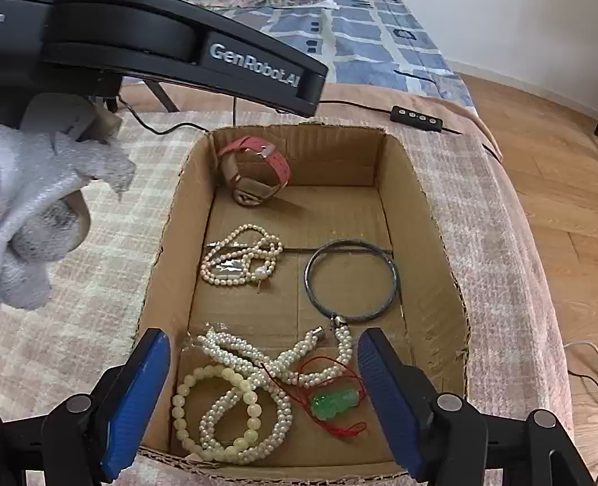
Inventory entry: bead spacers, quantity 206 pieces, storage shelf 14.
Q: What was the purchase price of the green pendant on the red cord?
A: The price of the green pendant cannot be determined from the photo.
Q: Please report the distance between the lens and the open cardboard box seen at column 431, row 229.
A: Around 0.223 m.
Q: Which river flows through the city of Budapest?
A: The Danube flows through Budapest.
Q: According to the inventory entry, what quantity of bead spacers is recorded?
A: The recorded quantity of bead spacers is 206 pieces.
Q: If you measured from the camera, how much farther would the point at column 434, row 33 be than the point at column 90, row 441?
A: 1.212 m behind.
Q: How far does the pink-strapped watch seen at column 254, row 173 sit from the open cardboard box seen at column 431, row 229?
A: Looks like 0.169 m.
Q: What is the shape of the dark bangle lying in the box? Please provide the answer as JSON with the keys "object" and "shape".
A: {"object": "dark bangle", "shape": "ring"}
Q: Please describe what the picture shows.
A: The picture shows an open cardboard box containing several pieces of jewellery and a watch, set on a checked cloth, with two gripper fingers in the foreground and part of a black device at the upper left.
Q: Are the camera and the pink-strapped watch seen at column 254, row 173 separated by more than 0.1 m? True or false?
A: True.
